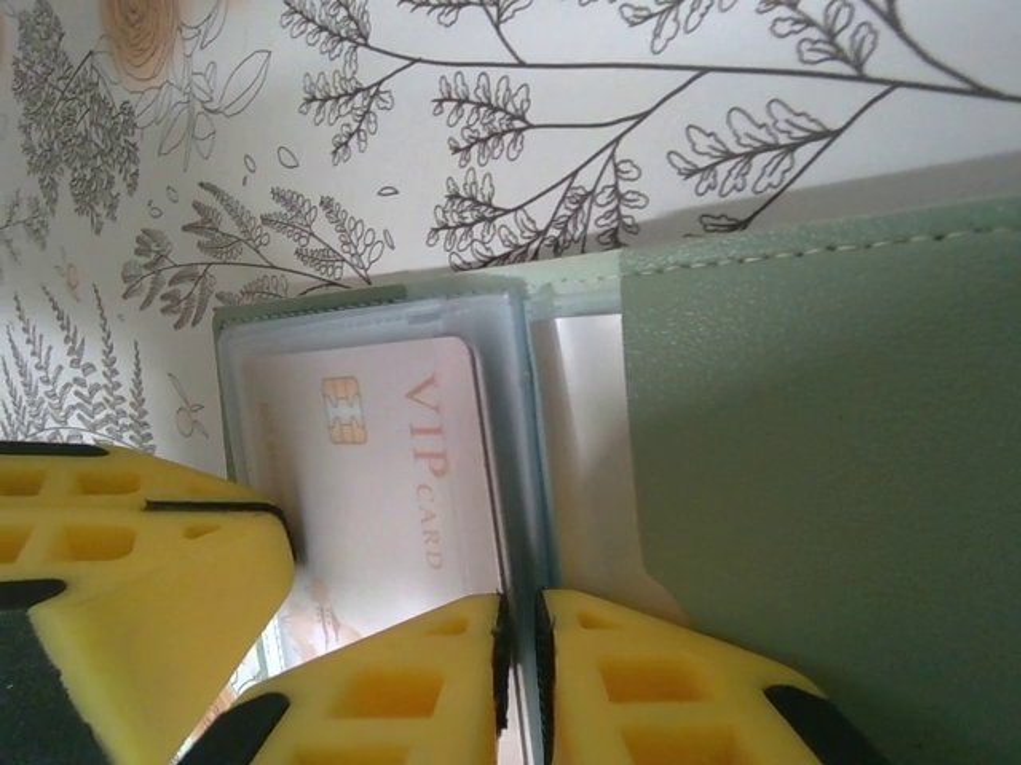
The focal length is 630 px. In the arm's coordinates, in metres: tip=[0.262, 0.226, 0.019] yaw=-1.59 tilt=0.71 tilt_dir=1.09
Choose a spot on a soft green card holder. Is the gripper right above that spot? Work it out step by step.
Soft green card holder: at (823, 373)
Spot straight below the gripper: (528, 615)
Offset right in the picture ≈ 0.039 m
Offset up in the picture ≈ 0.040 m
Picture right, in the arm's axes = (cos(yaw), sin(yaw)) = (cos(-1.59), sin(-1.59)) = (-0.019, -1.000)
Picture up, in the arm's axes = (-sin(yaw), cos(yaw)) = (1.000, -0.019)
Move = offset right · picture right + offset up · picture up = 0.039 · (-0.019, -1.000) + 0.040 · (1.000, -0.019) = (0.039, -0.040) m
Goal = tip + move = (0.262, 0.226) + (0.039, -0.040) = (0.301, 0.186) m
Distance to move = √(0.039² + (-0.040)²) = 0.056 m
Lined up (within 0.02 m)? 0.056 ≥ 0.02, so no
